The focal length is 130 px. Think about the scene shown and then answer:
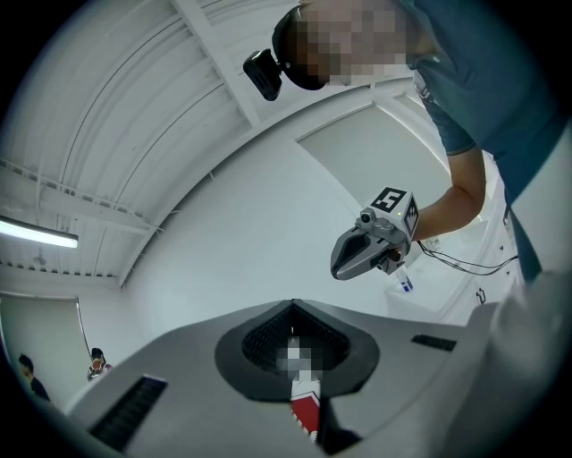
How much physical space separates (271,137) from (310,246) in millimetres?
1442

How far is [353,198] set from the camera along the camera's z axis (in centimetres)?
104.8

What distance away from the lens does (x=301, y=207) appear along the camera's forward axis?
113.1cm

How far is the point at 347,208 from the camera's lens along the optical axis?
102.9 centimetres

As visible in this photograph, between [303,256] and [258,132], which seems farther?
[258,132]

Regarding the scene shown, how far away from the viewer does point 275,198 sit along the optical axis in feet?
4.00

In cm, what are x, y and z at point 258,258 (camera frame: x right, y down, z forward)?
(-23.6, 23.0, 110.7)

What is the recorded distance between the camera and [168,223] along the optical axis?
161.3cm

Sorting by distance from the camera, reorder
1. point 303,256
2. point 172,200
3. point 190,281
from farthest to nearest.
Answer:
point 172,200, point 190,281, point 303,256

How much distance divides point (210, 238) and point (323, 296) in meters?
1.20

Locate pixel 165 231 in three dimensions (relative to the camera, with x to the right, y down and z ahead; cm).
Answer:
(-177.1, -0.6, 158.7)

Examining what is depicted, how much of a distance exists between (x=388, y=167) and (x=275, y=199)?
1151 mm

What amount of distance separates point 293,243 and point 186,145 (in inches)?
63.55

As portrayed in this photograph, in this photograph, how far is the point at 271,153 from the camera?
1.41m

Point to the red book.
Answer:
(305, 414)

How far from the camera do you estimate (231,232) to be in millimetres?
1250

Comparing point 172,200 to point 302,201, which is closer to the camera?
point 302,201

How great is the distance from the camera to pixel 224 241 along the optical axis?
4.069ft
